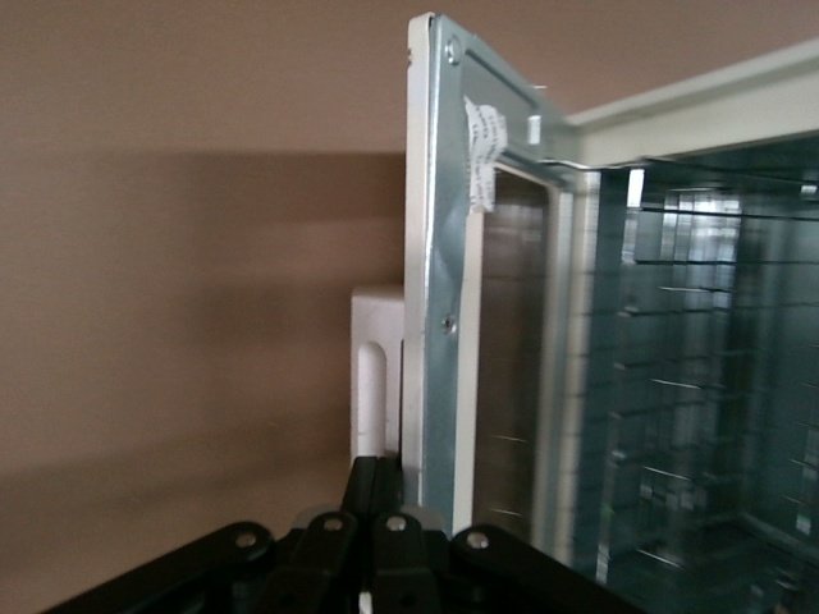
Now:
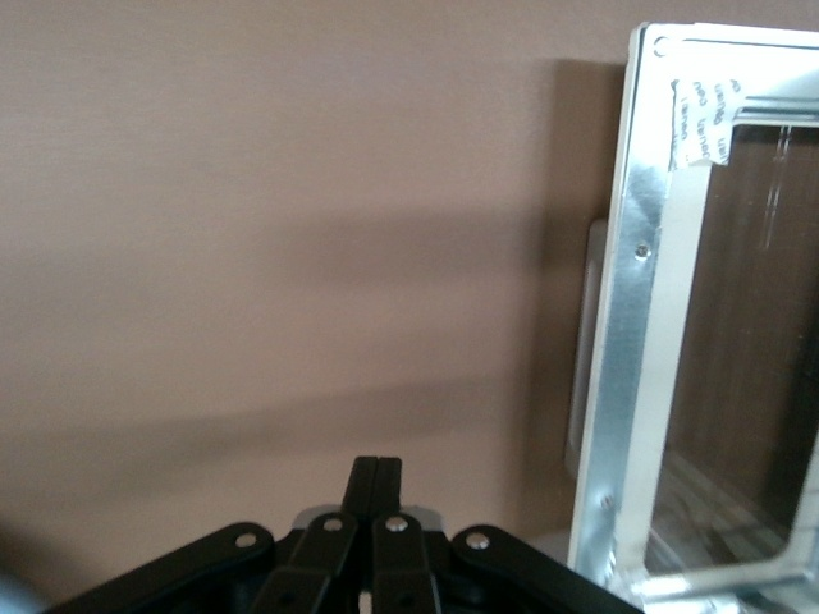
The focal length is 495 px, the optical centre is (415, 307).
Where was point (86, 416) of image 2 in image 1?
out of view
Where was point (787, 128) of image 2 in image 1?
hidden
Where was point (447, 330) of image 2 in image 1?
[113, 394]
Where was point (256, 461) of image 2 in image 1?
out of view
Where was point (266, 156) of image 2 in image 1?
out of view
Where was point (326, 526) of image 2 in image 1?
on the gripper
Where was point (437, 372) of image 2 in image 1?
[105, 440]
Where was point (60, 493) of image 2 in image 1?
out of view
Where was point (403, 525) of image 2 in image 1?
on the gripper
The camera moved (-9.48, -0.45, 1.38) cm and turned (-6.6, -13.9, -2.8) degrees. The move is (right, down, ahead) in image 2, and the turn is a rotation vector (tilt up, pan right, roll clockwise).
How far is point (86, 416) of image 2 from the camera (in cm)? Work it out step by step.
Match in image 1: out of view, so can't triangulate
Depth by eye ≈ 21.0 cm
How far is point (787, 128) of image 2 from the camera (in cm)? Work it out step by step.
Match in image 1: hidden, so can't triangulate
Depth by eye ≈ 24.7 cm
